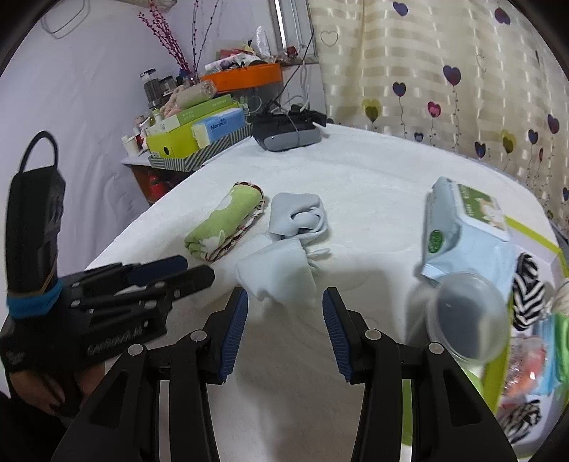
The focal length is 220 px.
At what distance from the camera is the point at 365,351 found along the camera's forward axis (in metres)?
0.072

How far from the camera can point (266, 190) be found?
327 mm

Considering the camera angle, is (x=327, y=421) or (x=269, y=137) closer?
(x=327, y=421)

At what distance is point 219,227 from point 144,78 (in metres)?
1.059

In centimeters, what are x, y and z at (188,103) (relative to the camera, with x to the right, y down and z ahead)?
(-29.0, -41.5, 53.8)

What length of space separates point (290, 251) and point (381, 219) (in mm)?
141

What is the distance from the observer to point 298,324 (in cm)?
17.4

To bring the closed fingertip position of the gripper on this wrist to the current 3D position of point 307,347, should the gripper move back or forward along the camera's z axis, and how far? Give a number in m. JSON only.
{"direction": "forward", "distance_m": 0.029}

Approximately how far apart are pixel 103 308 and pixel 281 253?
0.134 meters

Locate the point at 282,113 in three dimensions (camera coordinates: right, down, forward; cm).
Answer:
(0.0, -26.8, 41.6)

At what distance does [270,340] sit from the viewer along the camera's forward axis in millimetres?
167

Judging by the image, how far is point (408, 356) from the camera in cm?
6.6

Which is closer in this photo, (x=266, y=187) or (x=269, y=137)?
(x=266, y=187)

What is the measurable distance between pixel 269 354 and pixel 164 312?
9.3 cm

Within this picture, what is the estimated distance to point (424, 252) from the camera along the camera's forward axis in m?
0.203

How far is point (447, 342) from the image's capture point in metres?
0.089

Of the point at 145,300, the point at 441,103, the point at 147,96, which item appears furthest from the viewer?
the point at 147,96

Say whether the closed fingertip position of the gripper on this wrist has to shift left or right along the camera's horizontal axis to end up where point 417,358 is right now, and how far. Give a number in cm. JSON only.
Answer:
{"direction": "right", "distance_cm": 5.2}

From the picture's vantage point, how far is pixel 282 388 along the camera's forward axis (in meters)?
0.136

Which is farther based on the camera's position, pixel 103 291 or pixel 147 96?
pixel 147 96

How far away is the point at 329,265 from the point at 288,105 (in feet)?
2.435

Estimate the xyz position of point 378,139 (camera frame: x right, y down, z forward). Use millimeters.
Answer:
(217, -224, 426)

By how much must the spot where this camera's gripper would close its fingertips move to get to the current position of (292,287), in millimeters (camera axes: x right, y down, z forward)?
(6, -1, 29)

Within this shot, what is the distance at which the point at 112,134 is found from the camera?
709mm

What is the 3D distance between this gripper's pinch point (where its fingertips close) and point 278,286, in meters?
0.031

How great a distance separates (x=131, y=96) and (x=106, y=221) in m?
0.635

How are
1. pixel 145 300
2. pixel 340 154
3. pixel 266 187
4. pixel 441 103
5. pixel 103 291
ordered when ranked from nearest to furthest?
pixel 145 300, pixel 103 291, pixel 266 187, pixel 340 154, pixel 441 103
